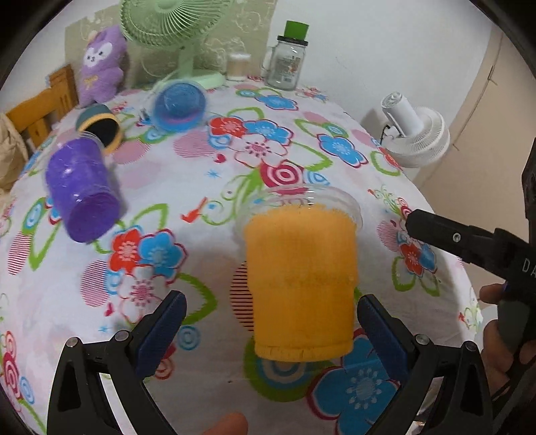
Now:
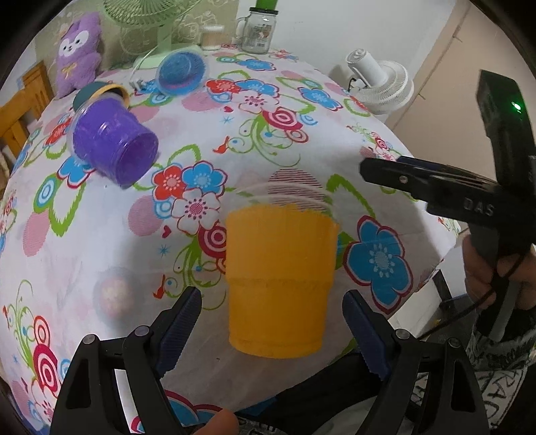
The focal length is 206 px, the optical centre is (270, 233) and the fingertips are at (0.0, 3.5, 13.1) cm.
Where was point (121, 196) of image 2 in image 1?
[80, 252]
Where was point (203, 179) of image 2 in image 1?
[159, 254]
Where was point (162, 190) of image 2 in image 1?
[116, 258]
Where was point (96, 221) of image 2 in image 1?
[55, 270]
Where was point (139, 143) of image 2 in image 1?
[93, 203]
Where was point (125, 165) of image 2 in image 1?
[78, 224]
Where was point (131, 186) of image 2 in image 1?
[91, 244]
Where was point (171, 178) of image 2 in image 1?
[127, 246]
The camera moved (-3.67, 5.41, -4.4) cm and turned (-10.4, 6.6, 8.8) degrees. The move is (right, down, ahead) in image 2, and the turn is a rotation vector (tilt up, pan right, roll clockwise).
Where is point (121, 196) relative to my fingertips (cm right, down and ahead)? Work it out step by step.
Same point in image 1: (80, 252)
Lens distortion: too large to triangulate
Estimated depth ~ 14.8 cm
Right of the camera ~ -13.4 cm
Down from the camera ~ -3.3 cm
Offset = (right, down, depth) - fingertips = (-13.4, -3.3, 14.8) - (0.0, 3.5, 13.1) = (-13.4, -6.8, 1.7) cm
Would closing now pinch that exact spot? no
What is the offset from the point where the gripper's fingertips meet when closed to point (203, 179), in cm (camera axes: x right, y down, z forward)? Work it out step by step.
Same point in image 1: (159, 254)
Lens distortion: too large to triangulate
Estimated depth ~ 17.3 cm
Right of the camera ~ -6.0 cm
Down from the camera ~ -4.9 cm
Offset = (right, down, depth) - fingertips = (-6.0, -4.9, 17.3) - (0.0, 3.5, 13.1) = (-6.0, -8.4, 4.2) cm
Would closing now pinch that exact spot? no
